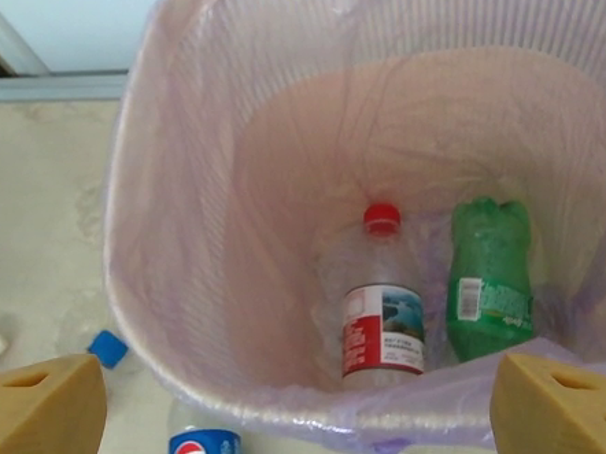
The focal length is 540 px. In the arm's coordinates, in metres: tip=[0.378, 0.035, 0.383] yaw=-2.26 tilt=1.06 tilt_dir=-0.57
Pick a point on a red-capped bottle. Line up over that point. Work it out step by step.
Red-capped bottle: at (380, 318)
Where the gripper would land: (349, 440)
Error right in the image: about 0.001 m
Error up in the image: about 0.111 m
Image right, in the arm's axes = (cos(yaw), sin(yaw)) = (cos(-2.26), sin(-2.26)) = (-0.636, -0.772)
Image up, in the arm's axes = (-sin(yaw), cos(yaw)) = (0.772, -0.636)
Move = error right * image right + error up * image up = 0.001 * (-0.636, -0.772) + 0.111 * (0.772, -0.636) = (0.085, -0.071) m
New position = tip + move = (0.378, 0.035) + (0.085, -0.071) = (0.463, -0.036) m
Distance to move = sqrt(0.085^2 + (-0.071)^2) = 0.111 m
Lined up before moving (within 0.02 m)? 0.111 >= 0.02, so no
